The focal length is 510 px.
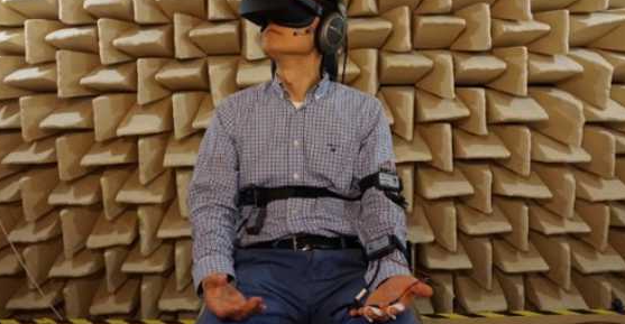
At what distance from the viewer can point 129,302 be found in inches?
83.4

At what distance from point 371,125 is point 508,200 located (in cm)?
89

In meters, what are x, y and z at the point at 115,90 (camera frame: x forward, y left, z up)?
(2.04, 0.79, 0.29)

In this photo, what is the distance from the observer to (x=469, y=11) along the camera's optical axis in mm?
1933

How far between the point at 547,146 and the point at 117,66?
5.59ft

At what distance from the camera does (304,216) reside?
4.71 feet

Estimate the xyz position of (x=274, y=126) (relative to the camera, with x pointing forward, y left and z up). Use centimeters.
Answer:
(147, 11, 10)

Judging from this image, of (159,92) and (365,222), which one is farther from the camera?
(159,92)

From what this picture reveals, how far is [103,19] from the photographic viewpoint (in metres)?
1.92

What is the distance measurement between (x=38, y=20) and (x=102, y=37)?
303 mm

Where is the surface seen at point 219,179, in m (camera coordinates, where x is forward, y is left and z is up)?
(1.44, 0.26, -0.05)

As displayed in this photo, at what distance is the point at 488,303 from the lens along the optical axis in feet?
6.91

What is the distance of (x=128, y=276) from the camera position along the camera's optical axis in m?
2.19

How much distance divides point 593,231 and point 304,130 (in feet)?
4.42

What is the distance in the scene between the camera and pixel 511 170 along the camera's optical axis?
2068mm

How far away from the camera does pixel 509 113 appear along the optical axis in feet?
6.41

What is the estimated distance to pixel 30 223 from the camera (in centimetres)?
212

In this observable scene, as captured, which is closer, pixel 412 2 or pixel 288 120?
pixel 288 120

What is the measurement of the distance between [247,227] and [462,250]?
104cm

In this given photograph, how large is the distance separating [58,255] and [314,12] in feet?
5.15
